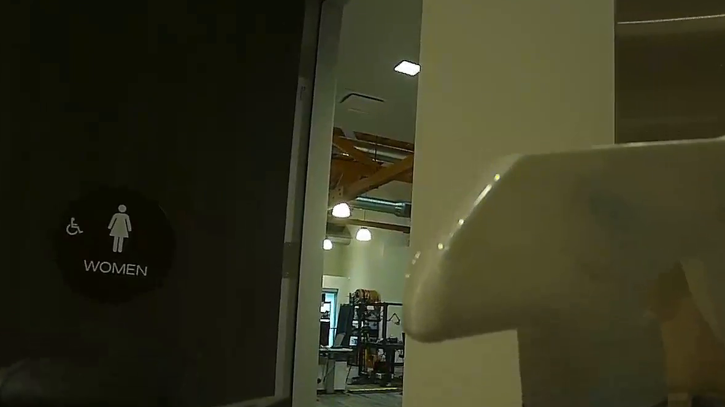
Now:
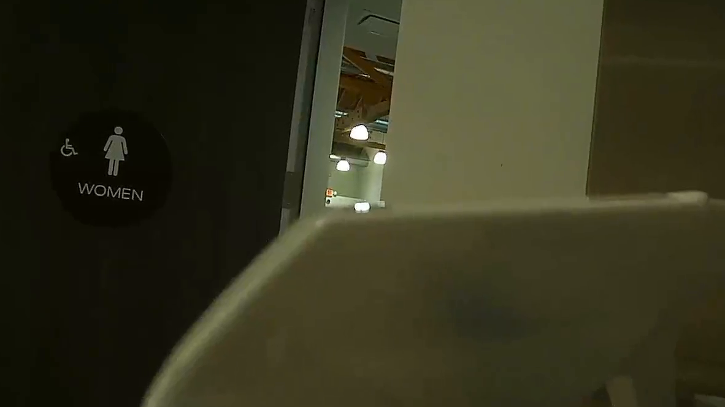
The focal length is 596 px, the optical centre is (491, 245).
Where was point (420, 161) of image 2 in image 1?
[447, 191]
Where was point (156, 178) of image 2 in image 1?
[159, 253]
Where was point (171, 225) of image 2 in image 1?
[174, 298]
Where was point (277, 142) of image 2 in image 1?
[274, 214]
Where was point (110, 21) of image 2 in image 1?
[111, 104]
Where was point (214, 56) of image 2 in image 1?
[212, 134]
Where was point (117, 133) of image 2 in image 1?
[121, 211]
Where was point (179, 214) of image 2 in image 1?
[181, 288]
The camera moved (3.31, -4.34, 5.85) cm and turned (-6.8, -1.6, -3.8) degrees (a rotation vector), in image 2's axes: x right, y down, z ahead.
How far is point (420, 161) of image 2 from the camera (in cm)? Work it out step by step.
In image 1: (447, 191)
Lens distortion: small
Without the rotation = (447, 191) rotated by (6.8, 1.6, 3.8) degrees = (469, 116)
Shift in x = 469 - 420 = 49 px
Pixels from centre = 469 - 491 = -22 px
Depth = (focal length * move right - pixels from centre * move ahead) / shift = (596 * 3.31 - (-22) * 5.85) / 49 = (1972.76 - (-128.7)) / 49 = 2101.46 / 49 = 42.9 cm
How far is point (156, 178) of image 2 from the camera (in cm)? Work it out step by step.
In image 1: (159, 253)
Lens distortion: too large to triangulate
Depth: about 151.5 cm
